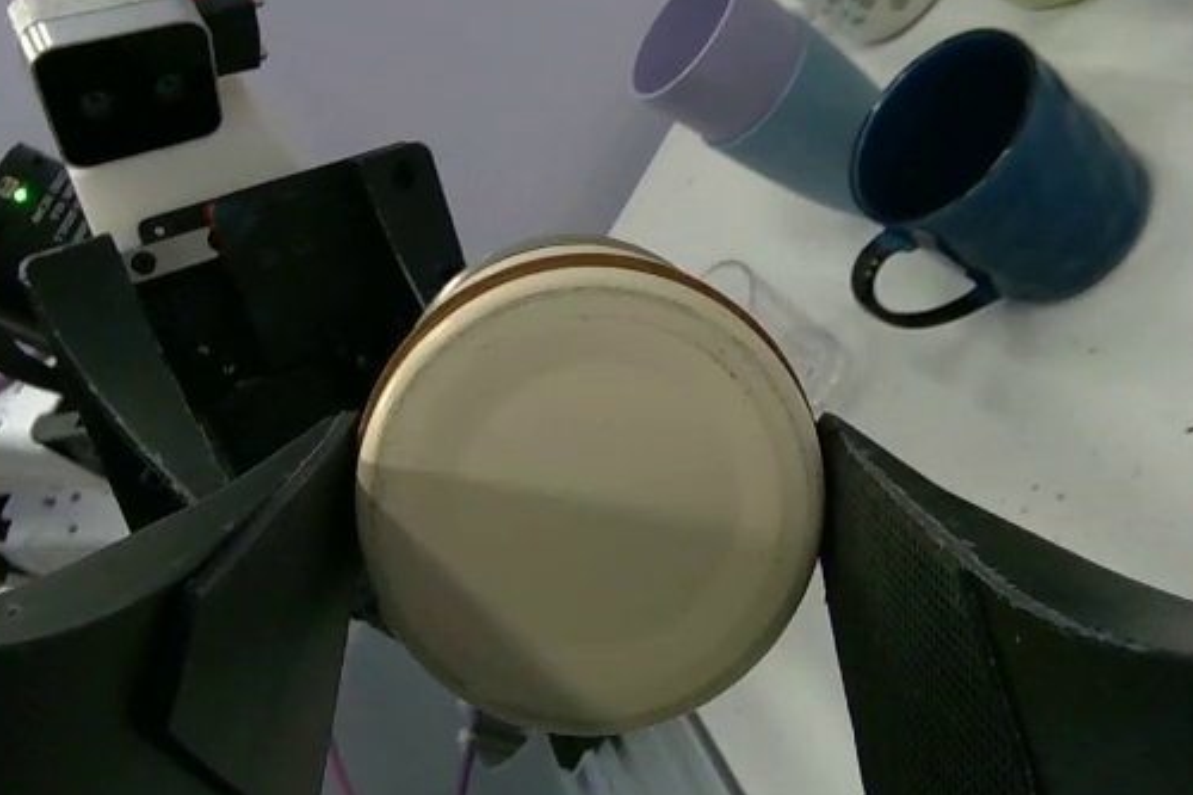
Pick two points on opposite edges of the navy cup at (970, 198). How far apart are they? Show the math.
Physical size ≈ 11.2 cm
Edge pixels: (877, 105), (1067, 296)
Size in the image = √((1067 − 877)² + (296 − 105)²) = 269 px
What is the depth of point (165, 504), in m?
0.232
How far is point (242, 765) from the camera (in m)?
0.084
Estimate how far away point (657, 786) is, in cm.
46.3
